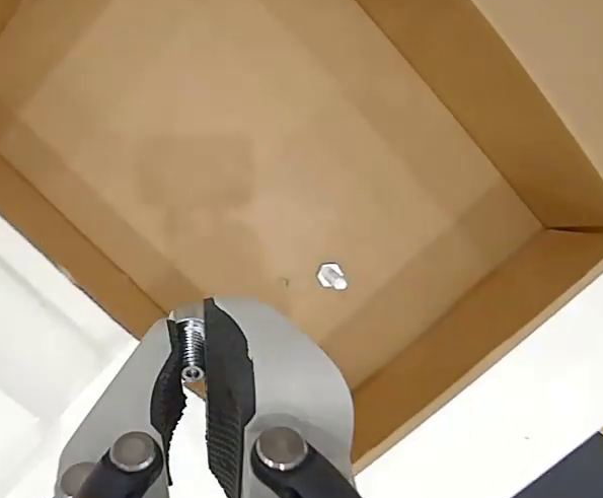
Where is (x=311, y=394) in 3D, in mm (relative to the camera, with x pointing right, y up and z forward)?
(1, -29, 96)

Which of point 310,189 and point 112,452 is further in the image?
point 310,189

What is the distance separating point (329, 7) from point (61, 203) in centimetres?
18.9

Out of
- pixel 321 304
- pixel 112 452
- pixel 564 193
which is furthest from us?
pixel 321 304

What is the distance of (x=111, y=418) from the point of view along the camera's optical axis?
0.289ft

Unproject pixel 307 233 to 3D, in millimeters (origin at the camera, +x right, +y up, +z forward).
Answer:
(-1, 9, 301)

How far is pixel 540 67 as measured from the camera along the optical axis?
241mm

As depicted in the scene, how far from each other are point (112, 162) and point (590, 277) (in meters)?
0.263

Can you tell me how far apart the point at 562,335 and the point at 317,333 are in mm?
161

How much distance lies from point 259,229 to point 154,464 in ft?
0.742

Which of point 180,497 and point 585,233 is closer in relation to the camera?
point 585,233

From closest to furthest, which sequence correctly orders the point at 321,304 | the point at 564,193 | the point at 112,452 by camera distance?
the point at 112,452
the point at 564,193
the point at 321,304

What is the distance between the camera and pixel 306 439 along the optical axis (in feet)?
0.294

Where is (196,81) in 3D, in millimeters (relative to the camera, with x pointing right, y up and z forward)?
(-63, 94, 286)

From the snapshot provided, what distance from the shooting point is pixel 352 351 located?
12.23 inches

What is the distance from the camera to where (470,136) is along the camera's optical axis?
0.304 m

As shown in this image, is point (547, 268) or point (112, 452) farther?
point (547, 268)

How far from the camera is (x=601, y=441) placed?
103.6 cm

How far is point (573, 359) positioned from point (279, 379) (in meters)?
0.297

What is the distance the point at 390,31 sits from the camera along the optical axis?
28.8 cm

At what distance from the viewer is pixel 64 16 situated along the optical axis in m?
0.276

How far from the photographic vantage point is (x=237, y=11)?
11.22 inches

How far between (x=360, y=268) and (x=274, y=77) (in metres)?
0.120
